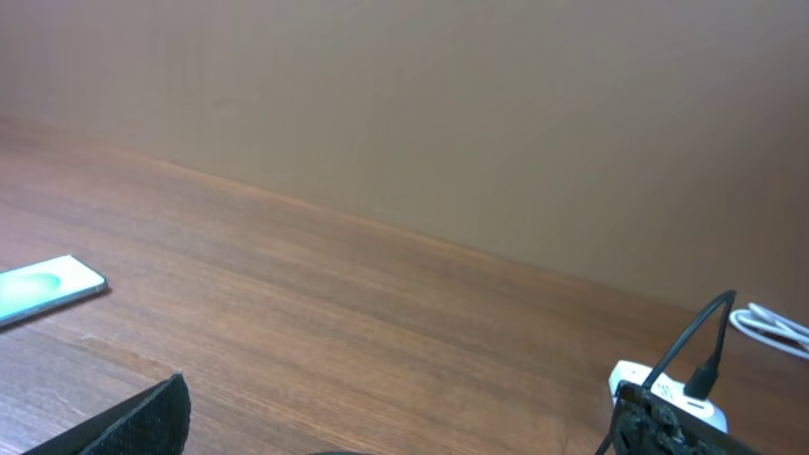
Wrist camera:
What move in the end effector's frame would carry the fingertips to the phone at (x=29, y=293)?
31.5 cm left, 11.9 cm down and 24.0 cm forward

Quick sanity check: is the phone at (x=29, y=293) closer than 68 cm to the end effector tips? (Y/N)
Y

